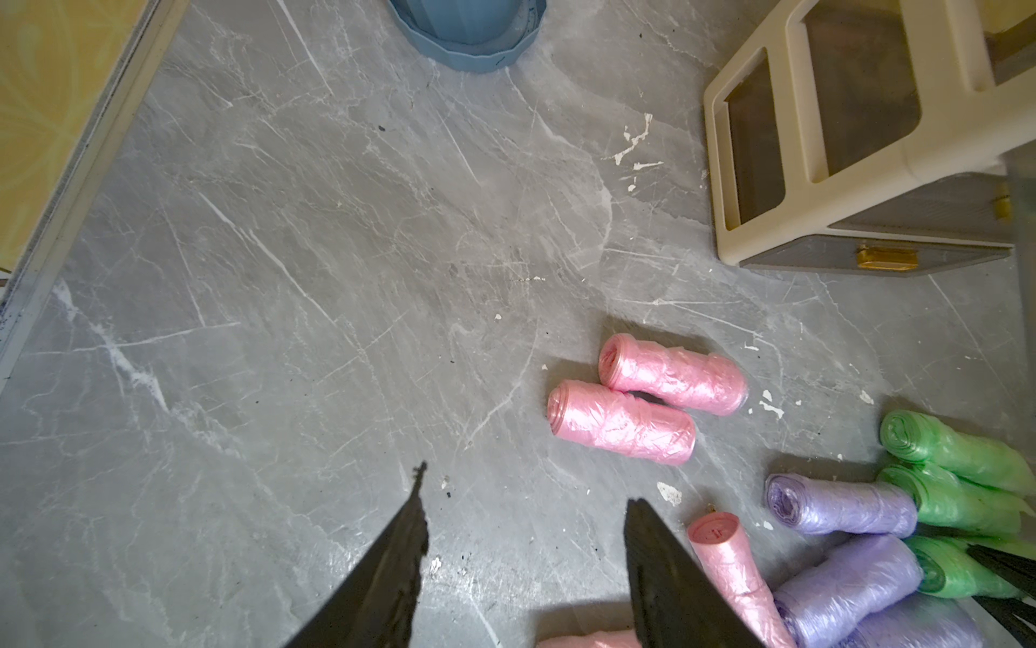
If the green roll at (919, 437) were pushed sideways until it fit snugly against the pink roll at (696, 381), which way would it travel in the photo, right or left?
(A) right
(B) left
B
Which horizontal direction in the camera image points from the pink roll at (696, 381) toward the green roll at (919, 437): right or left?
(A) left
(B) right
B
If you cut the picture in two and binned the half without the lilac roll at (818, 507), which half, left or right, did you bin?
(A) right
(B) left
B
